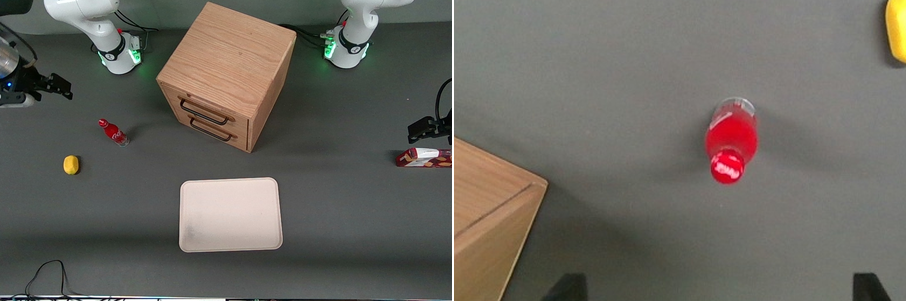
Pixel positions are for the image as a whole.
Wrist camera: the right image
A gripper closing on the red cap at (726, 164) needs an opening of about 2.8 cm.
